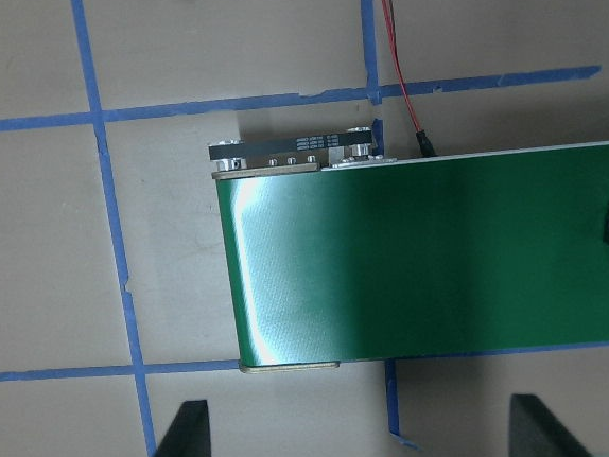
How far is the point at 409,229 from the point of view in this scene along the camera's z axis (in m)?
0.362

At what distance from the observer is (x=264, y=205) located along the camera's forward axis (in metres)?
0.365

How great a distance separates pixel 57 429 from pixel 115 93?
33.6 centimetres

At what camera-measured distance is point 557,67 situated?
39.8 cm

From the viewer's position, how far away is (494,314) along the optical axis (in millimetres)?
372

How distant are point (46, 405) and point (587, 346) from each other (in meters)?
0.520

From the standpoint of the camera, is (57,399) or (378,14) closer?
(378,14)

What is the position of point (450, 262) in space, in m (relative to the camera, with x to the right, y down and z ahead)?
(0.109, 0.025, 0.366)

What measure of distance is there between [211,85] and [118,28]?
0.295ft

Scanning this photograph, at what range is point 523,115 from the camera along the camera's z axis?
0.407m

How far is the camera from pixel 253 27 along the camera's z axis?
1.339 ft

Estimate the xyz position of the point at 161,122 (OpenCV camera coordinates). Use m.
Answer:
(-0.123, -0.092, 0.429)

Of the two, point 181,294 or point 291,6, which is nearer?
point 291,6

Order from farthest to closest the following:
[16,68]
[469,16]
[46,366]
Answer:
[46,366] > [16,68] > [469,16]

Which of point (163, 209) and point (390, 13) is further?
point (163, 209)

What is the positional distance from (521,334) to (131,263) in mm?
340

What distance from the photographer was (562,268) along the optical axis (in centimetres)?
36.3

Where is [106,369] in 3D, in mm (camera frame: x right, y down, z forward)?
(-191, 136, 479)

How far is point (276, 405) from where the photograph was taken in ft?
1.555

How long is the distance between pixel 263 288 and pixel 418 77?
0.704 feet

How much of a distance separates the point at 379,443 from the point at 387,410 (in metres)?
0.036

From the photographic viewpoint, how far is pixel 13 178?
0.448m

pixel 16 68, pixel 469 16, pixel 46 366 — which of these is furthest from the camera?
pixel 46 366
